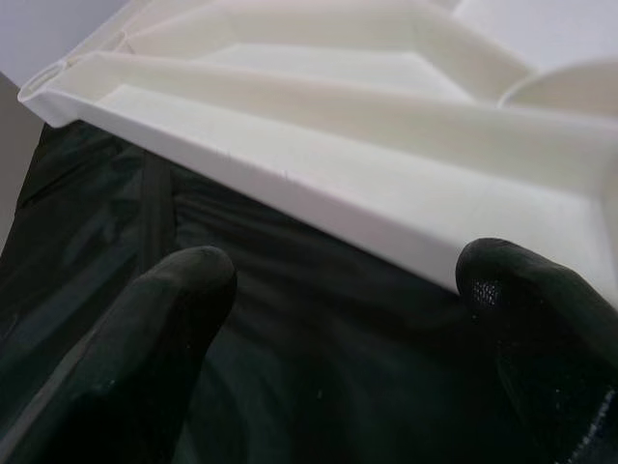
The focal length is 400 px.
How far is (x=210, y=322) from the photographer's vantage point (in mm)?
82

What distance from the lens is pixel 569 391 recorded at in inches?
2.40

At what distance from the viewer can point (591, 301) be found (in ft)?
0.21

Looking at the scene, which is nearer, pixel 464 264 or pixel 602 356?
pixel 602 356

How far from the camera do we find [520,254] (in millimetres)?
81

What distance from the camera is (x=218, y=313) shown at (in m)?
0.09

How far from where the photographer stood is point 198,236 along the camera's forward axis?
200mm

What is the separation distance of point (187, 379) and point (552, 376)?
0.209 ft

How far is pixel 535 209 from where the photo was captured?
12.1 centimetres

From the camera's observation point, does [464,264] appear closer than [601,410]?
No

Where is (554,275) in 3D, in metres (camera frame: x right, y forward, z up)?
(0.044, 0.070, -0.008)

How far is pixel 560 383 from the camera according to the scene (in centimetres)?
6.3

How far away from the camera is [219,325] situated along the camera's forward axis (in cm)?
9.0

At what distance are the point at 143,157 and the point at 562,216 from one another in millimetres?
240

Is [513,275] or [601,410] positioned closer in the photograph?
[601,410]

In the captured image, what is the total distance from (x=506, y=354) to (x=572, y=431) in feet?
0.07

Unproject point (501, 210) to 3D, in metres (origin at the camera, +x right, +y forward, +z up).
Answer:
(0.061, 0.125, 0.007)

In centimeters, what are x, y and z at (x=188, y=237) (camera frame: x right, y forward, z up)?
(-6.5, 20.4, -0.3)

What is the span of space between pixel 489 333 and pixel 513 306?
1.3 cm

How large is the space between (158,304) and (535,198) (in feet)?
0.38
